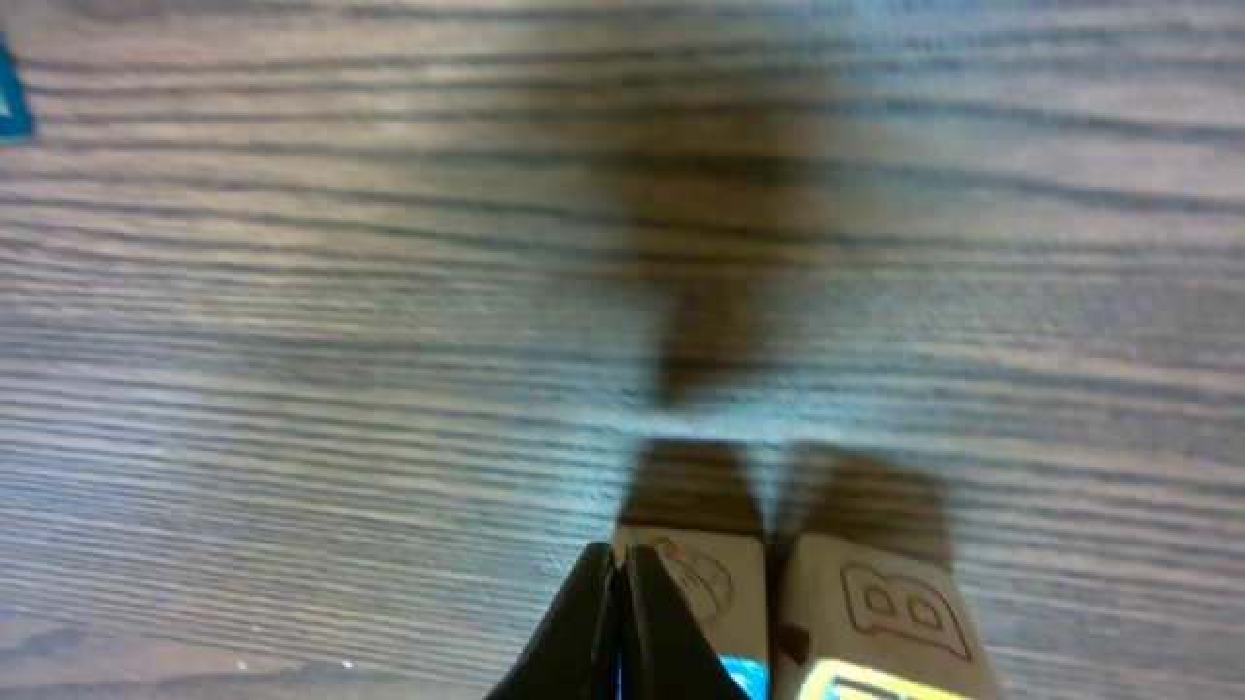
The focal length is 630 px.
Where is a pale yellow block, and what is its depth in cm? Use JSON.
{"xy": [876, 611], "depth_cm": 10.2}
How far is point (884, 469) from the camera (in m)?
0.112
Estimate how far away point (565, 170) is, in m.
0.103
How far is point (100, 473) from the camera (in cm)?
14.9
